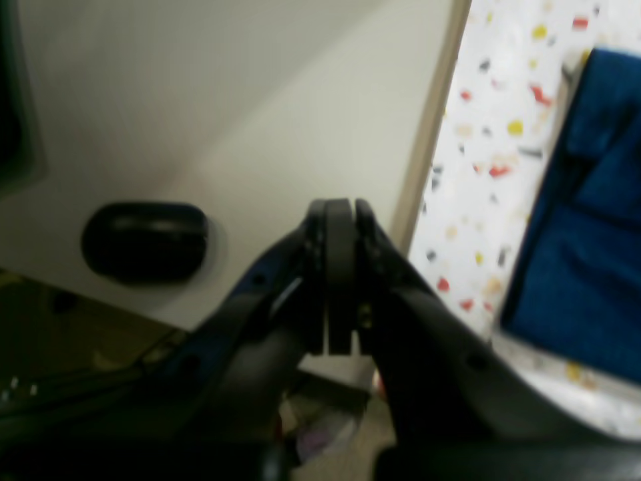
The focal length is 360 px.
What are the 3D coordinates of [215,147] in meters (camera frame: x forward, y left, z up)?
(0.311, 0.088, 0.078)

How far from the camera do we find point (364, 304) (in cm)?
9.8

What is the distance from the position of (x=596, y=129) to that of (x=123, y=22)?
42.5 centimetres

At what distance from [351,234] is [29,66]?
47.0 cm

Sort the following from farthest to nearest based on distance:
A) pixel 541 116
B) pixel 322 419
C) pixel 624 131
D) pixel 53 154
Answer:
1. pixel 322 419
2. pixel 53 154
3. pixel 541 116
4. pixel 624 131

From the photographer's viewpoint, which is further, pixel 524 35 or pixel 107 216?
pixel 107 216

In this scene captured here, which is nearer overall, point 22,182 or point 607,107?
point 607,107

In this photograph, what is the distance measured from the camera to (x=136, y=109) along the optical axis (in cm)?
34.2

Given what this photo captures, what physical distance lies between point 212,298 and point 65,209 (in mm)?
178

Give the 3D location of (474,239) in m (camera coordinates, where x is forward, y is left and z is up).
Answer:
(0.235, -0.102, 0.001)

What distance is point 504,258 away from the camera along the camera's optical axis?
231 millimetres

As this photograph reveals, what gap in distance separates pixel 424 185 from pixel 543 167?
0.079 metres

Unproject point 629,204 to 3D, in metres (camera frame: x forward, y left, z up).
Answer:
(0.201, -0.179, 0.021)

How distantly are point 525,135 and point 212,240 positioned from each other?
0.243m

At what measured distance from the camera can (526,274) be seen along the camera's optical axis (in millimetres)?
220

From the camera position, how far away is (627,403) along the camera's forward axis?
0.644 feet

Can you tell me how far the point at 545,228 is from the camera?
223mm

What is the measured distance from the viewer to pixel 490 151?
24.1cm

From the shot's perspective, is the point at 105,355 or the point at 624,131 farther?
the point at 105,355

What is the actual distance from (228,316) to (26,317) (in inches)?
62.98

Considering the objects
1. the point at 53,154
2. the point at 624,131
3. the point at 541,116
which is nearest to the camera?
the point at 624,131

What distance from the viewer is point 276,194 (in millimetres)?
288

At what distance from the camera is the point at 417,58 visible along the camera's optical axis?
0.272 m
